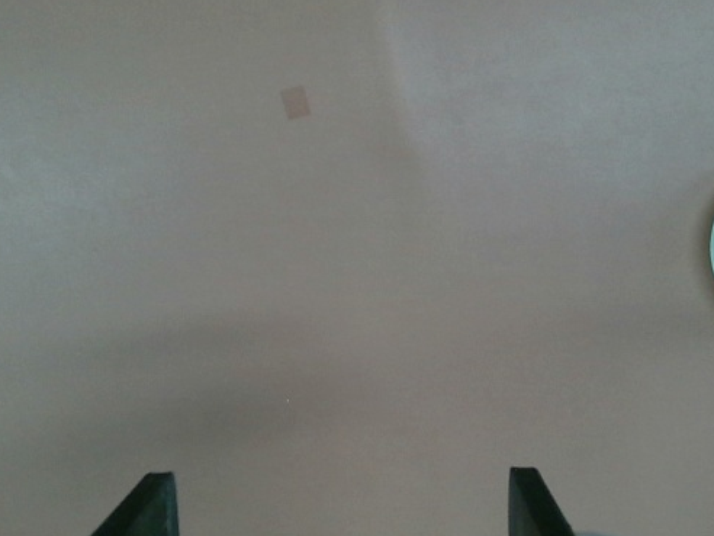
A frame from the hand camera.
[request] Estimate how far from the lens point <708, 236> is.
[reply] Approximately 57 centimetres.
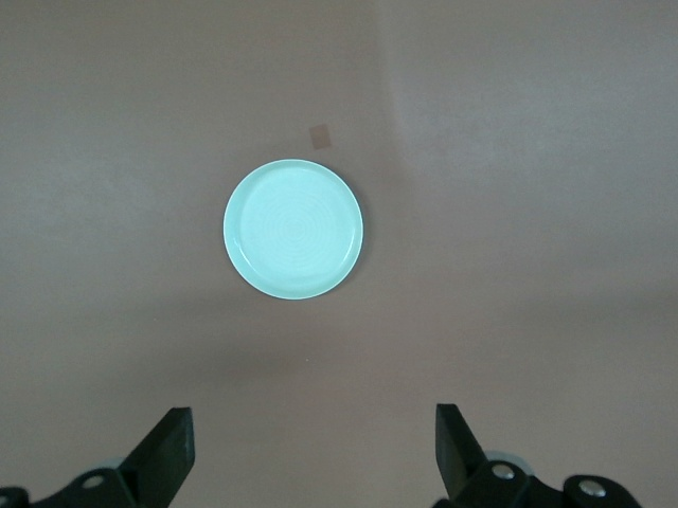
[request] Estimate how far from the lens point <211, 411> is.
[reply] Approximately 60 centimetres.
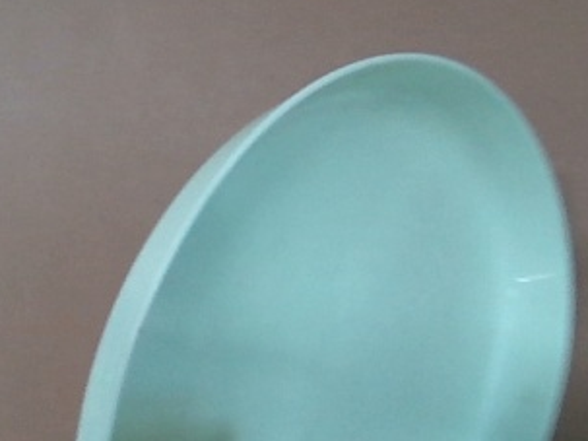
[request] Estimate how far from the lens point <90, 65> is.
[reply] Approximately 42 centimetres.
